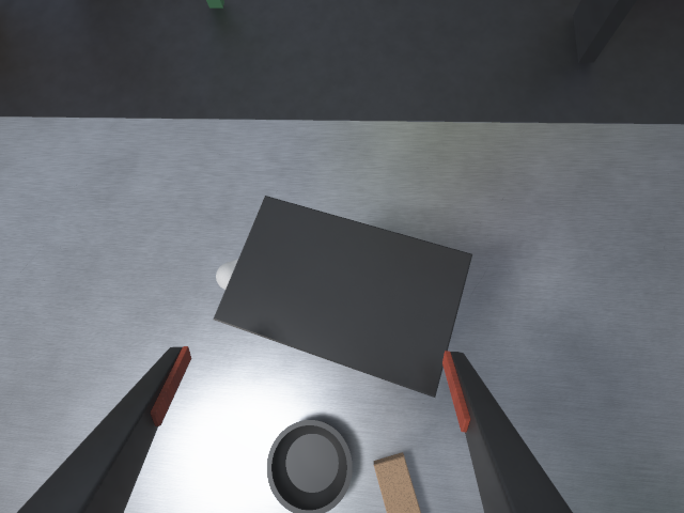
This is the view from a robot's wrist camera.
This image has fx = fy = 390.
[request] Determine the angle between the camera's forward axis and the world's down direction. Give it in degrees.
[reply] 18 degrees
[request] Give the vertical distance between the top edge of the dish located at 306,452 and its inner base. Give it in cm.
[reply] 1.5 cm
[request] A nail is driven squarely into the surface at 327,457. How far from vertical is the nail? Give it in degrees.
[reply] 0 degrees
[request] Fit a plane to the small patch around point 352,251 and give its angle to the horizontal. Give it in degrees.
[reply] 0 degrees
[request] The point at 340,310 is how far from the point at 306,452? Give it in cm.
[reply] 20.4 cm
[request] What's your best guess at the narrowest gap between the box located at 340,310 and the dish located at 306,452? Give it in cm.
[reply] 5.0 cm
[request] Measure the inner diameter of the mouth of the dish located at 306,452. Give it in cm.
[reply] 6.3 cm
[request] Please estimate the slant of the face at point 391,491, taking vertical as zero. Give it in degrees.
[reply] 90 degrees
